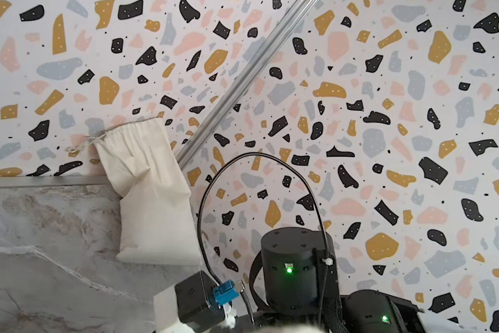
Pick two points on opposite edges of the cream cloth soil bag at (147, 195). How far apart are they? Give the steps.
Physical size: about 27.3 cm
Edge pixels: (132, 122), (161, 263)
Apparent size = sqrt((161 - 132)^2 + (263 - 122)^2) = 144 px
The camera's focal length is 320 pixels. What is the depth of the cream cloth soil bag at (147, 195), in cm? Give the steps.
Distance = focal length * physical size / apparent size = 320 * 27.3 / 144 = 60.7 cm
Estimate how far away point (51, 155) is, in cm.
58.1
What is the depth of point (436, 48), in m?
0.675
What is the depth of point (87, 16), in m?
0.450
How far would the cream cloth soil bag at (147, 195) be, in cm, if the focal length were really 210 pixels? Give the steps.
Distance = focal length * physical size / apparent size = 210 * 27.3 / 144 = 39.8 cm
